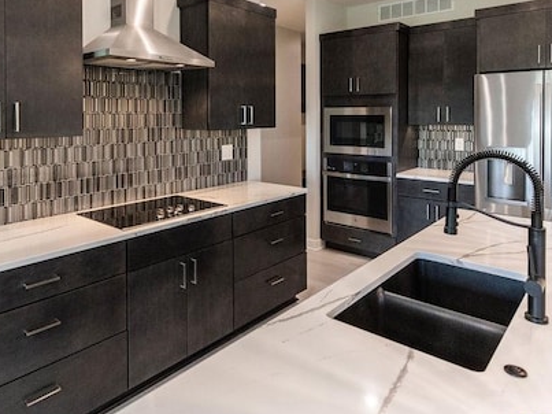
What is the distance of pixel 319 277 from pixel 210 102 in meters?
2.01

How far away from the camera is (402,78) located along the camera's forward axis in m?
4.57

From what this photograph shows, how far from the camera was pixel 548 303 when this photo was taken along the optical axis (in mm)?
1415

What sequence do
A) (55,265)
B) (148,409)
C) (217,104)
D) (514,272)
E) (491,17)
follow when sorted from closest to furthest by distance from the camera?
(148,409), (514,272), (55,265), (217,104), (491,17)

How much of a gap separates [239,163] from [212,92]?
0.88 metres

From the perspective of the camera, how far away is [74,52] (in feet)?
7.51

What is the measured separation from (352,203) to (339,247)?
0.57 meters

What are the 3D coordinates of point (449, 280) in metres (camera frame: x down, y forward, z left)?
(0.27, 1.84, -0.66)

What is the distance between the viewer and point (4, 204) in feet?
7.83

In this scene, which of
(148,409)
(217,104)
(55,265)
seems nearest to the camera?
(148,409)

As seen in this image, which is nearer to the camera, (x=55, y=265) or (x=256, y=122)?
(x=55, y=265)

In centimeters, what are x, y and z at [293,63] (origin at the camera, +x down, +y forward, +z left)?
(-209, 663, -25)

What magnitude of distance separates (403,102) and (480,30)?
0.94 meters

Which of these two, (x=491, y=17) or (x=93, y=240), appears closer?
(x=93, y=240)

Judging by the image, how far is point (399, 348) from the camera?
113 cm

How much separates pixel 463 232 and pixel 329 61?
3.17 m

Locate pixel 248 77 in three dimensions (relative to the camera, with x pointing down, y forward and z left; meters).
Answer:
(-1.00, 3.48, 0.21)

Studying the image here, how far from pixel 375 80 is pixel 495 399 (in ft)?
13.3

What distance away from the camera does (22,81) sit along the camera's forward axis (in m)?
2.10

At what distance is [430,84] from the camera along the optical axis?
4564 millimetres

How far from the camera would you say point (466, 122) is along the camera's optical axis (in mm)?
4420

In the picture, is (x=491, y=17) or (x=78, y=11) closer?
(x=78, y=11)

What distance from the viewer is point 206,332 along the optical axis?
2840 millimetres
